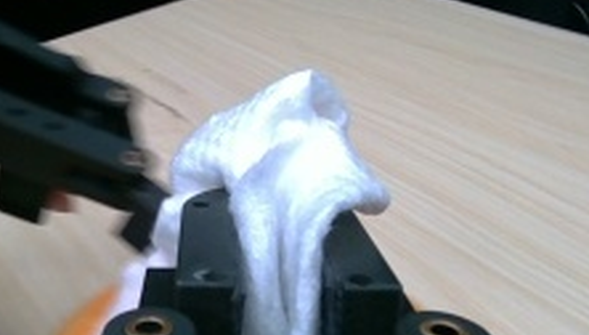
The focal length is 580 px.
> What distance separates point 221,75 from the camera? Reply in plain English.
From where the picture was taken, point 221,75 is about 46.2 centimeters away.
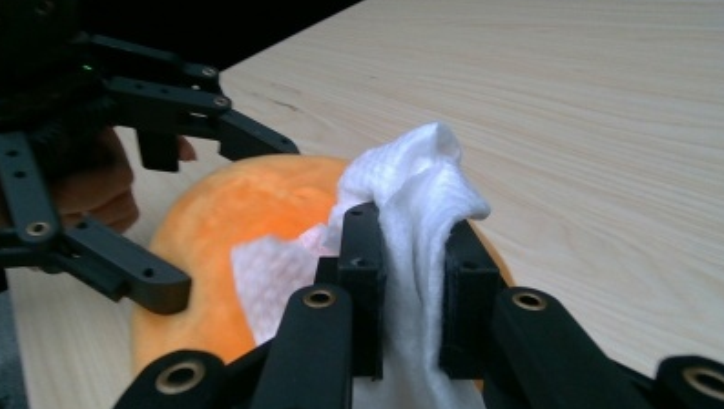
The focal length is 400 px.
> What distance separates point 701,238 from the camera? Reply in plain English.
From where the picture was taken, point 701,238 is about 18.4 centimeters away.
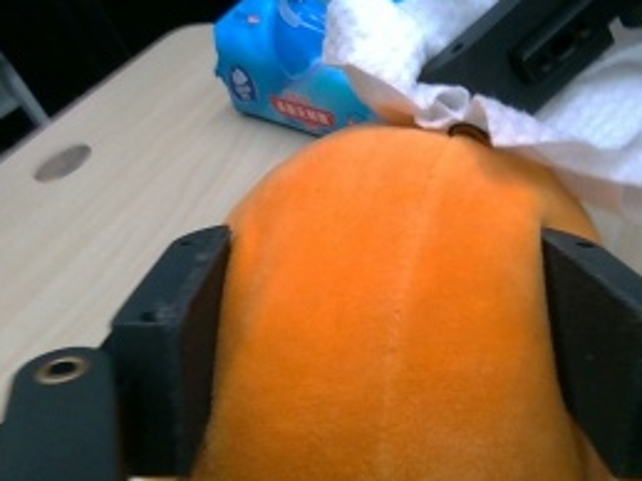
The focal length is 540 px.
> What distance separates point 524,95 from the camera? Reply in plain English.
From where the picture was taken, point 524,95 is about 11.4 centimeters away.
